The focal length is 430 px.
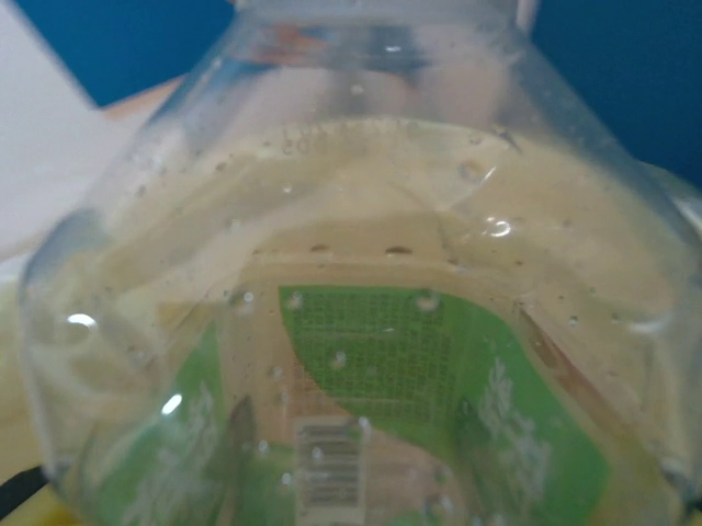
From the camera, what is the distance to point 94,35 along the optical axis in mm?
377

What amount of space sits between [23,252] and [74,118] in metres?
0.20

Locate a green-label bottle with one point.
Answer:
[362, 362]

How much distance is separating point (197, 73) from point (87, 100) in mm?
109

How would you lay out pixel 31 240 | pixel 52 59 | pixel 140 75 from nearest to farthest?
pixel 52 59 < pixel 140 75 < pixel 31 240

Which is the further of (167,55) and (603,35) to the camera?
(167,55)

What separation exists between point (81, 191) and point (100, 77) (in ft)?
0.49

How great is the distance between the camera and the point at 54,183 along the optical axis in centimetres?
47.1

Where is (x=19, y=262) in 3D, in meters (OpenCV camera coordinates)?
(-0.393, -0.001, 0.508)

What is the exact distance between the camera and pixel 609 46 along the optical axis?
21.2 cm

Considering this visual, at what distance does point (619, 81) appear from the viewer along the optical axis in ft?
0.71

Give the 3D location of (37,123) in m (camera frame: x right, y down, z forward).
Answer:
(-0.301, -0.135, 0.412)

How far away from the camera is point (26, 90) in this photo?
38.6cm

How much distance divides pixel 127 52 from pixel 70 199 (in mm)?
196

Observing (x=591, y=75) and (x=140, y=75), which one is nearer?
(x=591, y=75)

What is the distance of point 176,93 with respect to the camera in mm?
452

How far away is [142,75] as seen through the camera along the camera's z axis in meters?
0.42

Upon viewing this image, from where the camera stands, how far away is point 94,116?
433 millimetres
